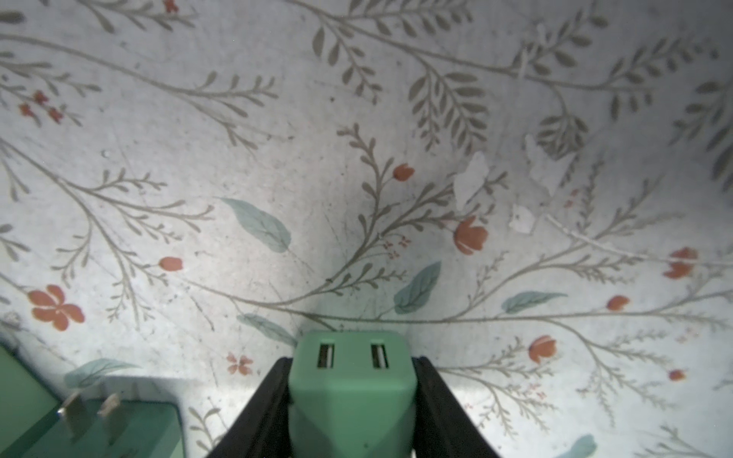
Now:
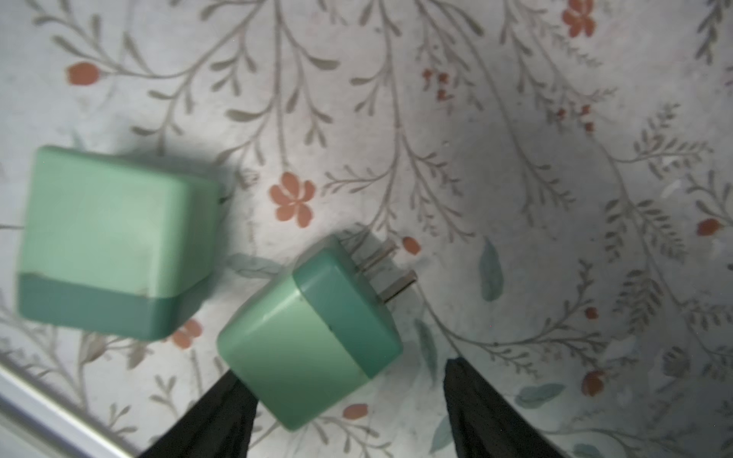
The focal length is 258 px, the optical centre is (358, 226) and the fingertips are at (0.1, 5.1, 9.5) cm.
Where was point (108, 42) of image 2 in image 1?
out of view
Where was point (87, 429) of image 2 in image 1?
out of view
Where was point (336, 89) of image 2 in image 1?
out of view
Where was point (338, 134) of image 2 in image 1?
[26, 231]
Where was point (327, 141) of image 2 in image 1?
[26, 244]
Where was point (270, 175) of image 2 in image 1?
[23, 305]
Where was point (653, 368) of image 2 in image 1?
[533, 164]
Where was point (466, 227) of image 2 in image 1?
[198, 207]
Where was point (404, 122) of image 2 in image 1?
[56, 170]
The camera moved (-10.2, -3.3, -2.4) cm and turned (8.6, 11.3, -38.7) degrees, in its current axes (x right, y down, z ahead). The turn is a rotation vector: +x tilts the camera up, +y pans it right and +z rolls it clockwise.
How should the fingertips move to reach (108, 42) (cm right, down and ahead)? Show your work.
Match in image 1: out of view, so can't triangulate
Depth ≈ 8.5 cm
Right of the camera ≈ -8.3 cm
Down from the camera ≈ -5.7 cm
From the fingertips = (right, down, depth) - fingertips = (-8.3, -5.7, 8.5) - (0.1, 5.1, 9.5) = (-8.4, -10.8, -1.0) cm
Between the fingers? no
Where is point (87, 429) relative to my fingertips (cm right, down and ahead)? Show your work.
Match in image 1: out of view, so can't triangulate
Depth ≈ 10.1 cm
Right of the camera ≈ -10.6 cm
Down from the camera ≈ 7.5 cm
From the fingertips = (right, down, depth) - fingertips = (-10.6, 7.5, 10.1) - (0.1, 5.1, 9.5) = (-10.7, 2.4, 0.6) cm
Between the fingers? no
